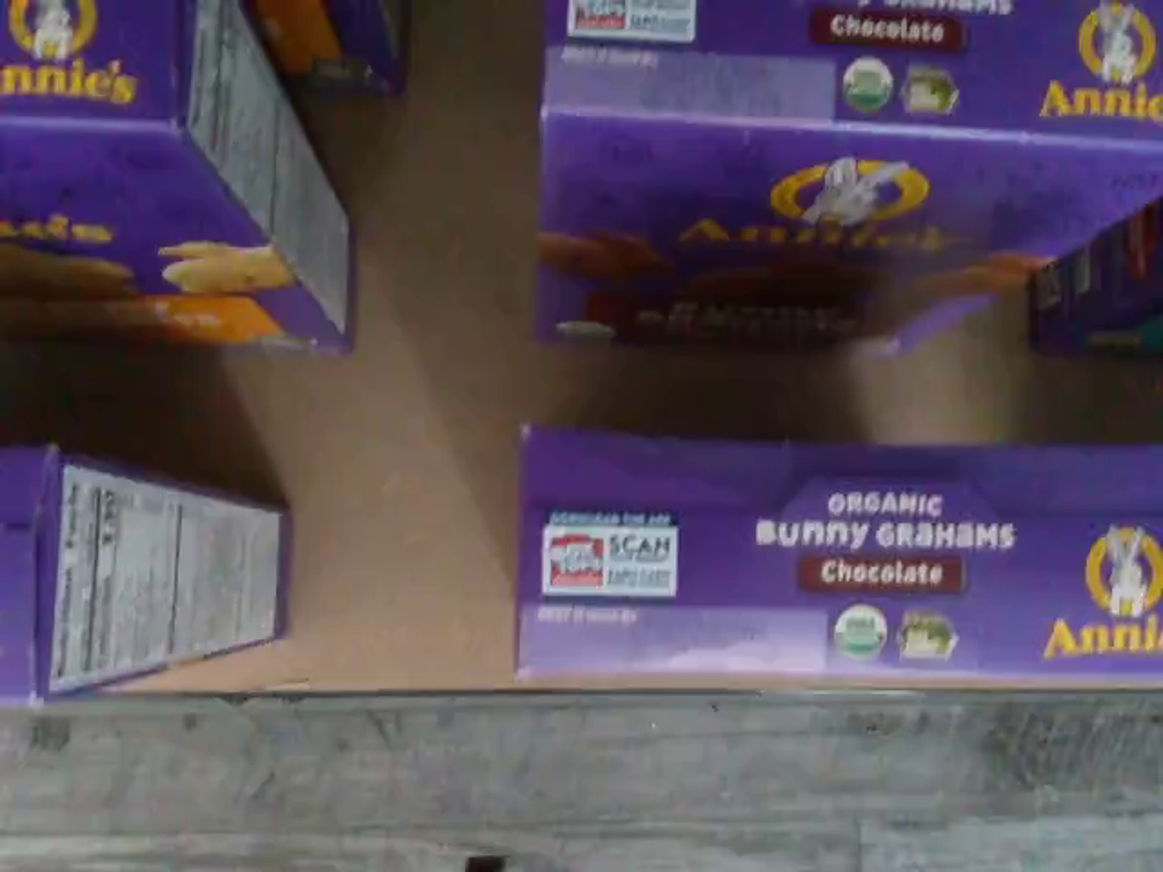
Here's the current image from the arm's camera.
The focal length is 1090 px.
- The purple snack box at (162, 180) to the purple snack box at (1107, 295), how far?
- ~296 mm.
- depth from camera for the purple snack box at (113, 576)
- ~228 mm.
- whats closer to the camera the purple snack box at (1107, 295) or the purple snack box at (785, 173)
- The purple snack box at (785, 173).
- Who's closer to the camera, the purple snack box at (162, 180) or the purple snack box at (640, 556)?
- The purple snack box at (640, 556).
